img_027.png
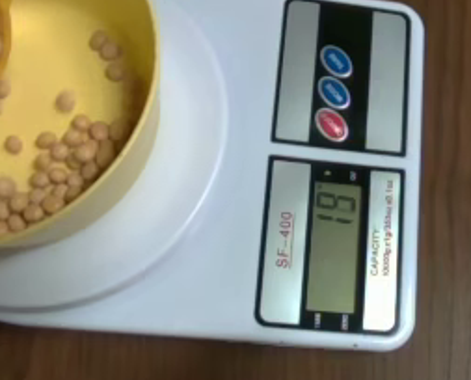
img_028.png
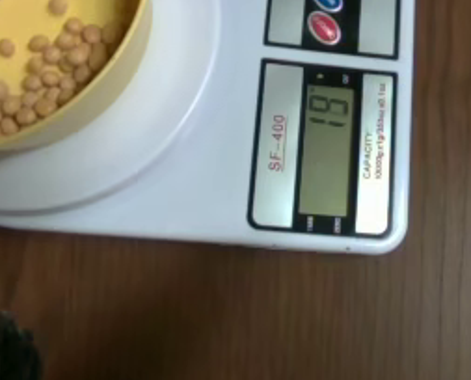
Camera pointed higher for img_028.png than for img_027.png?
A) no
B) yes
A
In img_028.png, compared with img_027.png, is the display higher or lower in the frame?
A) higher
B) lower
A
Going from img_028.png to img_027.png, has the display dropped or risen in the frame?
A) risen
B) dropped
B
